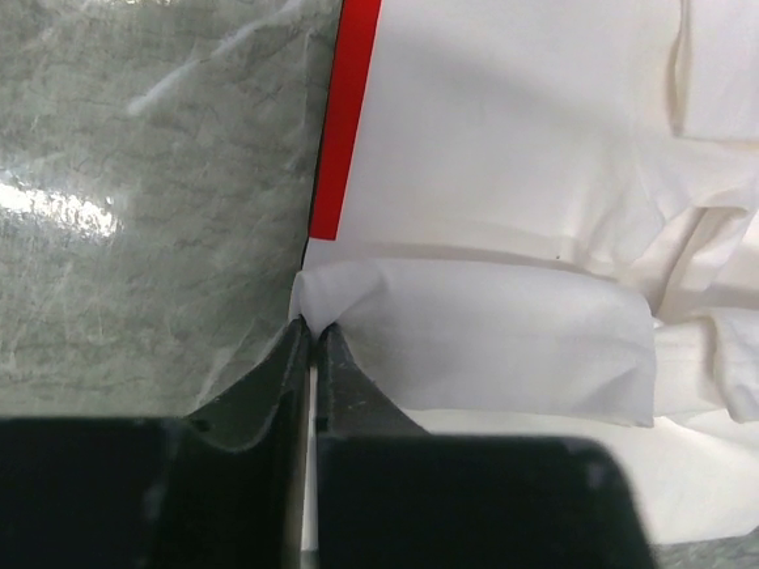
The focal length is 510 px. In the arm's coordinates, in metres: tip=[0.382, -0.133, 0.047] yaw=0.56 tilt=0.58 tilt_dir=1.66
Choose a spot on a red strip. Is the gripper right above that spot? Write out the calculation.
Red strip: pixel (350, 66)
Where the gripper would land: (294, 287)
Error right in the picture ≈ 0.016 m
Error up in the picture ≈ 0.073 m
Picture right, in the arm's axes = (cos(yaw), sin(yaw)) = (cos(0.56), sin(0.56)) = (0.847, 0.531)
Picture up, in the arm's axes = (-sin(yaw), cos(yaw)) = (-0.531, 0.847)
Move = error right · picture right + error up · picture up = 0.016 · (0.847, 0.531) + 0.073 · (-0.531, 0.847) = (-0.025, 0.070) m
Goal = tip + move = (0.382, -0.133) + (-0.025, 0.070) = (0.357, -0.063) m
Length of the move = √((-0.025)² + 0.070²) = 0.074 m
Lined up (within 0.02 m)? 0.074 ≥ 0.02, so no
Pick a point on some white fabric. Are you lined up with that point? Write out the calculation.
White fabric: pixel (716, 63)
Where the gripper would land: (294, 287)
Error right in the picture ≈ 0.138 m
Error up in the picture ≈ 0.075 m
Picture right, in the arm's axes = (cos(yaw), sin(yaw)) = (cos(0.56), sin(0.56)) = (0.847, 0.531)
Picture up, in the arm's axes = (-sin(yaw), cos(yaw)) = (-0.531, 0.847)
Move = error right · picture right + error up · picture up = 0.138 · (0.847, 0.531) + 0.075 · (-0.531, 0.847) = (0.077, 0.137) m
Goal = tip + move = (0.382, -0.133) + (0.077, 0.137) = (0.459, 0.004) m
Length of the move = √(0.077² + 0.137²) = 0.157 m
Lined up (within 0.02 m)? 0.157 ≥ 0.02, so no
